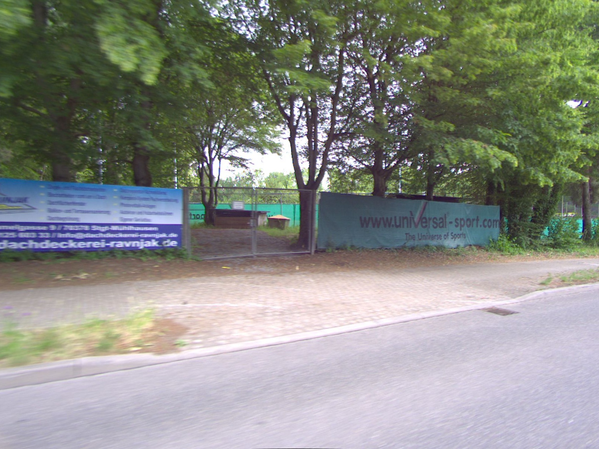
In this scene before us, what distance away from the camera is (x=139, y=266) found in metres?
8.70

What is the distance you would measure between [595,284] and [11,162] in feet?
120

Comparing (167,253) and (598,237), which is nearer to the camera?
(167,253)

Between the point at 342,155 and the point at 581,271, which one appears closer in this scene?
the point at 581,271

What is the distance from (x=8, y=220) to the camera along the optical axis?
27.3ft

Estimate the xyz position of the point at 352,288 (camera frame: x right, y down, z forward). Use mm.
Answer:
(1113, 1310, 7814)

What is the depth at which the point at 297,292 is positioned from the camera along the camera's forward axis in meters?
7.29

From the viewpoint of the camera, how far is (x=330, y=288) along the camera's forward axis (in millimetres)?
7690

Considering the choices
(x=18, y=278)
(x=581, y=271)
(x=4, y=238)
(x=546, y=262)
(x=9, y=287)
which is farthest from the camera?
(x=546, y=262)

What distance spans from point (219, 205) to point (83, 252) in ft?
68.2

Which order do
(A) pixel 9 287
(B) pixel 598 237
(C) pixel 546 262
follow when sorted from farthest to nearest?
(B) pixel 598 237 > (C) pixel 546 262 > (A) pixel 9 287

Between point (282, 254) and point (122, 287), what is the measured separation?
5.60 meters

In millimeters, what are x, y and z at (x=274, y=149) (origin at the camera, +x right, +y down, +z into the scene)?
(-1629, -4716, 24040)

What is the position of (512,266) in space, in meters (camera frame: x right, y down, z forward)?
(6.84, 1.29, 11.81)

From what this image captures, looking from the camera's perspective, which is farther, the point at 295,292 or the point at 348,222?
the point at 348,222

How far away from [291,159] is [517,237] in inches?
461

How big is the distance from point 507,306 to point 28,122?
10.6m

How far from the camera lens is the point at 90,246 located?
9.11 metres

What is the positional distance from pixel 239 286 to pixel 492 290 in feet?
18.4

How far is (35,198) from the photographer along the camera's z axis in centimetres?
855

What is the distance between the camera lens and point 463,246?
15691 millimetres

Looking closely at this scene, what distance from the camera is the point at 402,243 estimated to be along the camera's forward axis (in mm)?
14190

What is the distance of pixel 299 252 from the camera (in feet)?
39.8
